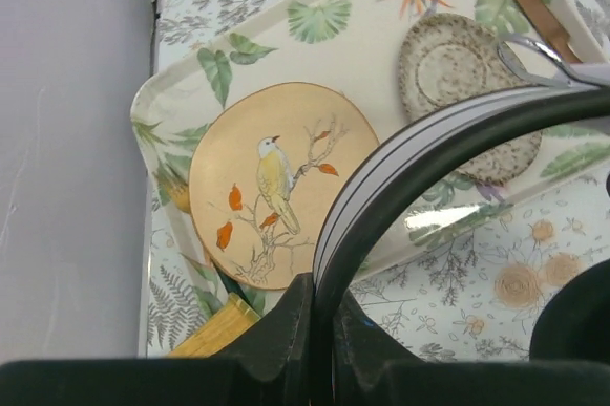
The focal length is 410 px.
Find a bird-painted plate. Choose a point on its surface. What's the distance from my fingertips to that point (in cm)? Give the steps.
Where the fingertips would meet: at (322, 287), depth ≈ 14.9 cm
Bird-painted plate: at (273, 163), depth ≈ 41.9 cm
Ahead = object depth - fingertip depth = 41.9 - 14.9 = 27.0 cm
Right of the fingertips ≈ -5.3 cm
Down from the fingertips ≈ -9.4 cm
Total distance = √(ahead² + right² + down²) = √(27.0² + (-5.3)² + (-9.4)²) = 29.1 cm
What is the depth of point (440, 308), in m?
0.386
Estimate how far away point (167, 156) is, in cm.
46.2
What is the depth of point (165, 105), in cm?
47.2
